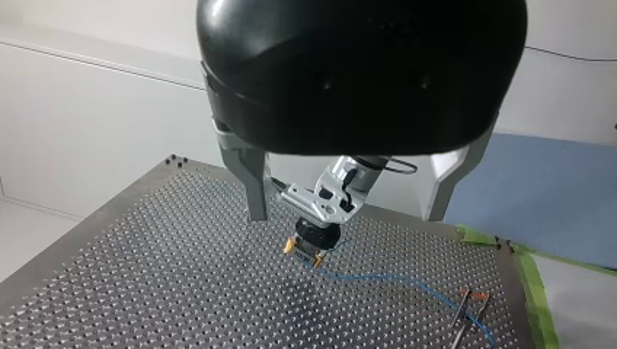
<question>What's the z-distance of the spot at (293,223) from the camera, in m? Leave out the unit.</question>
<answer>0.903</answer>
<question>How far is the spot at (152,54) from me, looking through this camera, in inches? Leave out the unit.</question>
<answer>65.0</answer>
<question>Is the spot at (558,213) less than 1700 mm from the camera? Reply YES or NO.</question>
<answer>YES</answer>
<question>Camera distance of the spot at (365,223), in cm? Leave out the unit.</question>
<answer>95.4</answer>
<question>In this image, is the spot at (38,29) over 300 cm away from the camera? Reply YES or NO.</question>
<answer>NO</answer>
